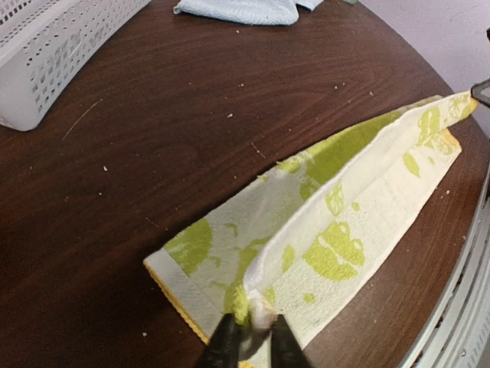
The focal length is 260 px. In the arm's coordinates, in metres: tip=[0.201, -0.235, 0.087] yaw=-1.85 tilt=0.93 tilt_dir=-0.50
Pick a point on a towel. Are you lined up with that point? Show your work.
Towel: pixel (314, 245)
Where the gripper would land, going straight down: (254, 325)
Offset right in the picture ≈ 0.071 m
Offset up in the picture ≈ 0.058 m
Picture right, in the arm's axes = (cos(yaw), sin(yaw)) = (cos(-1.85), sin(-1.85)) = (-0.276, -0.961)
Picture up, in the arm's axes = (-sin(yaw), cos(yaw)) = (0.961, -0.276)
Move = offset right × picture right + offset up × picture up = 0.071 × (-0.276, -0.961) + 0.058 × (0.961, -0.276) = (0.036, -0.084) m
Goal = tip + move = (0.201, -0.235) + (0.036, -0.084) = (0.237, -0.319) m
Length of the move = √(0.036² + (-0.084)²) = 0.091 m
Lined up (within 0.02 m)? 0.091 ≥ 0.02, so no
